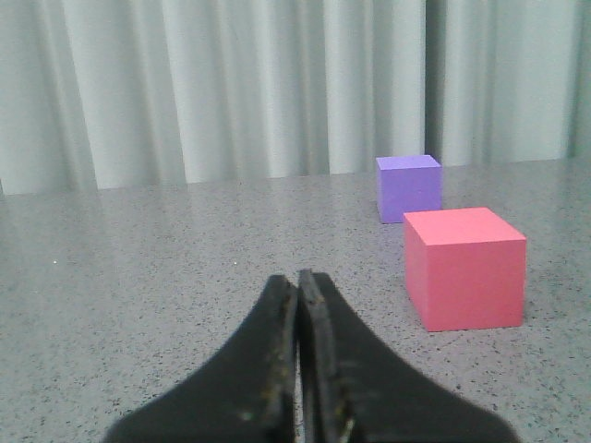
true distance the surface at <476, 43> to the surface at <418, 269> (centimeters):
49
estimated 3D distance, the surface at <199, 362> to the surface at <189, 269> (centimeters):
14
more distant: the surface at <117, 407> or the surface at <400, 251>:
surface at <400, 251>
spatial distance the surface at <117, 407> to the surface at <400, 251> (centimeters):
26
depth to the surface at <292, 244> (centimeters):
45
the surface at <418, 269> depth from viewpoint (centimeters):
30
